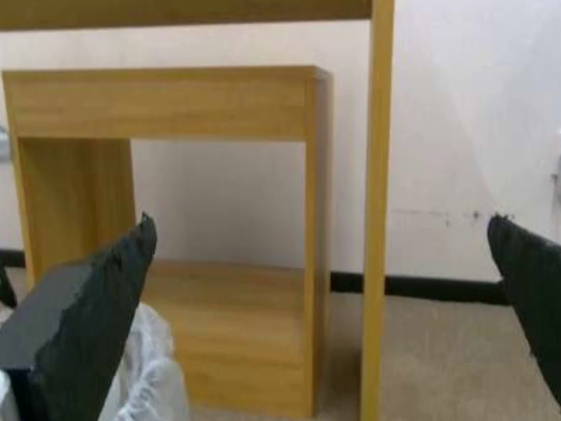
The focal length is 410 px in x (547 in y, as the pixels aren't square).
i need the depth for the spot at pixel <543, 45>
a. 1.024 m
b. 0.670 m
a. 1.024 m

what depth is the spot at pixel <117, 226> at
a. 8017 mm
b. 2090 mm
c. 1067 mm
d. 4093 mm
c. 1067 mm

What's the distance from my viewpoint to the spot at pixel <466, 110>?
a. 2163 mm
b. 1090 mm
b. 1090 mm

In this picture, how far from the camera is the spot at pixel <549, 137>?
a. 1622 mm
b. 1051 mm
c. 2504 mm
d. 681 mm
b. 1051 mm

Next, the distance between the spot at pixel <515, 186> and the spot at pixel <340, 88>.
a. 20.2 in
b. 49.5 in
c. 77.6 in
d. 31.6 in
a. 20.2 in

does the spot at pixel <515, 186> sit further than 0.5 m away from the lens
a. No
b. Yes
b. Yes

